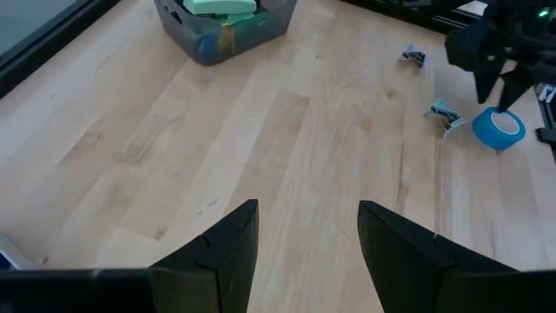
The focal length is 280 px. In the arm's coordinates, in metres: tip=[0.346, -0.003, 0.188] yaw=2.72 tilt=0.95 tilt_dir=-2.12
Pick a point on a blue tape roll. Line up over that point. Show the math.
Blue tape roll: pixel (499, 139)
Where the gripper would land: (256, 290)
Offset right in the image ≈ 0.331 m
Offset up in the image ≈ 0.199 m
Image right, in the arm's axes = (cos(yaw), sin(yaw)) = (cos(2.72), sin(2.72)) = (-0.912, 0.409)
Image up, in the arm's axes = (-sin(yaw), cos(yaw)) = (-0.409, -0.912)
Move = offset right × image right + offset up × image up = 0.331 × (-0.912, 0.409) + 0.199 × (-0.409, -0.912) = (-0.383, -0.046) m
Target = tip + move = (0.346, -0.003) + (-0.383, -0.046) = (-0.037, -0.049) m
Length of the move = √((-0.383)² + (-0.046)²) = 0.386 m
Already lined up (within 0.02 m)? 0.386 ≥ 0.02, so no
